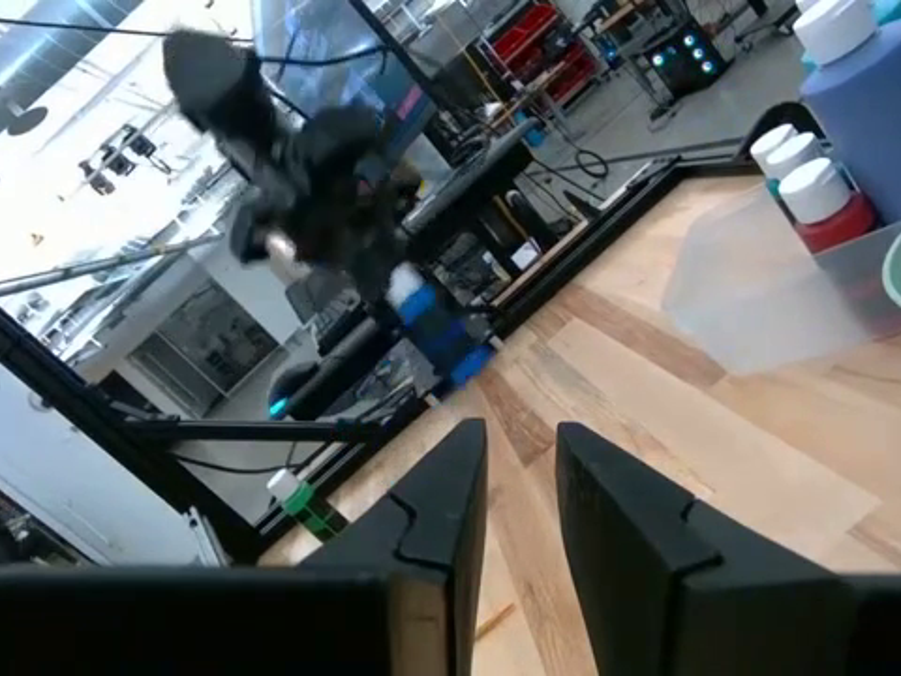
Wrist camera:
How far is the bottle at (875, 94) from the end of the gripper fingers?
0.280 metres.

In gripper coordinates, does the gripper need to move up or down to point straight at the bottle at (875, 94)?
Up.

